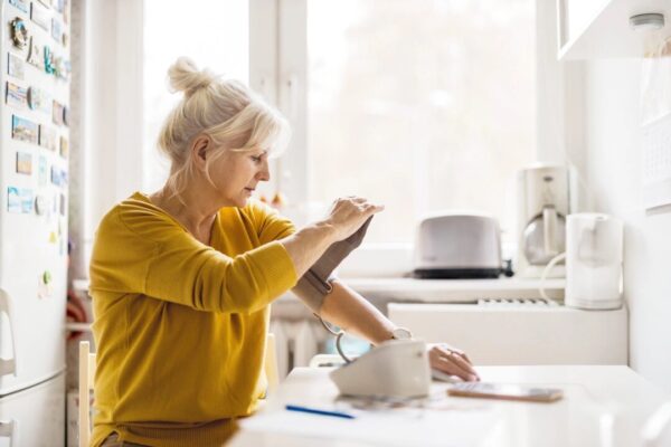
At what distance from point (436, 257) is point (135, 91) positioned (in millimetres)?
1171

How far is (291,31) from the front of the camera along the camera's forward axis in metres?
2.58

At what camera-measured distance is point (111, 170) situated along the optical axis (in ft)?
8.61

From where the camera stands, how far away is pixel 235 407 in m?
1.33

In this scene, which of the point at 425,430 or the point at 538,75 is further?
the point at 538,75

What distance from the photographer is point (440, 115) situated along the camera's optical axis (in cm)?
259

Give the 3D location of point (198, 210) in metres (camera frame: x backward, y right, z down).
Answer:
(-1.45, -0.26, -0.02)

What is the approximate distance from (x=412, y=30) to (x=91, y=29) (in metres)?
1.08

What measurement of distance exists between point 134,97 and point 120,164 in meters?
0.23

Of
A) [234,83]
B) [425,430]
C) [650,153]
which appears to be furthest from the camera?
[650,153]

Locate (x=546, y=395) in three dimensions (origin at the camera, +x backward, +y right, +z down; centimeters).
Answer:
(-108, 30, 24)

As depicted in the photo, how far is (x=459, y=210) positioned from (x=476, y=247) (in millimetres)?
146

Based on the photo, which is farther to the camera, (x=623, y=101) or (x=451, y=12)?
(x=451, y=12)

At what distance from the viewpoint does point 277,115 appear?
1.43 metres

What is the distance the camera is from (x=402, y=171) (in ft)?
8.57

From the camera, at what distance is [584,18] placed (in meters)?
1.49

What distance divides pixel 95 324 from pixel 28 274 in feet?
2.48

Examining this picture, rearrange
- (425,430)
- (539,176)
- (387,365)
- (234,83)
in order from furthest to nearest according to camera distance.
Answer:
(539,176)
(234,83)
(387,365)
(425,430)

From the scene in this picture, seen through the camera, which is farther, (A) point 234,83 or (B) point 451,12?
(B) point 451,12

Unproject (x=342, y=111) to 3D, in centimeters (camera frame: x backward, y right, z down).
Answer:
(-262, 2, -39)

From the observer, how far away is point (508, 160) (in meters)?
2.59

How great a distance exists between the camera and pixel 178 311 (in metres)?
1.33

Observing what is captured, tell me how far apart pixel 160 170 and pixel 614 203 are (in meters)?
1.46
